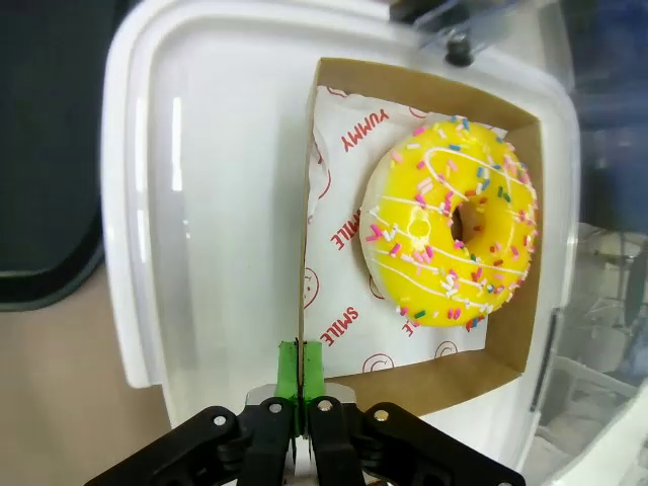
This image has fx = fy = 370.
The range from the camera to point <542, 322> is 261mm.
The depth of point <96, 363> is 156mm.
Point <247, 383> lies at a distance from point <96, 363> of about 81mm.
